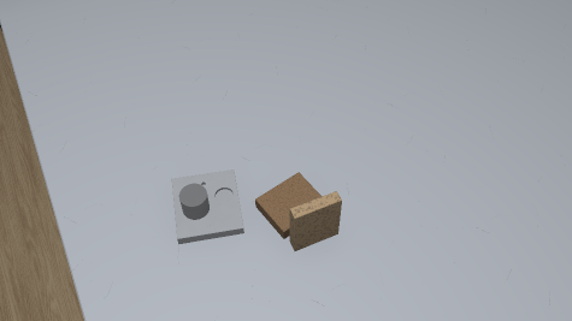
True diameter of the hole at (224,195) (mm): 26 millimeters
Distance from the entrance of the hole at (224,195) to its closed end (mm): 5 millimeters
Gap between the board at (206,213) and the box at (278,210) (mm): 22 millimeters
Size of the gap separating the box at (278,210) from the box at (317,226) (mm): 9 millimeters
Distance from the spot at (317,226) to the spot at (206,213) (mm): 162 millimeters
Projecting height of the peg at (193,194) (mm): 35 millimeters
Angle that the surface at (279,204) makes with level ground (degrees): 0°
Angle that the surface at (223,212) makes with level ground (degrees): 0°
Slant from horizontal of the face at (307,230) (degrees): 90°
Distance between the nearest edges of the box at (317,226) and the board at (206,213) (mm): 66 millimeters
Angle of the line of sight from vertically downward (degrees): 36°
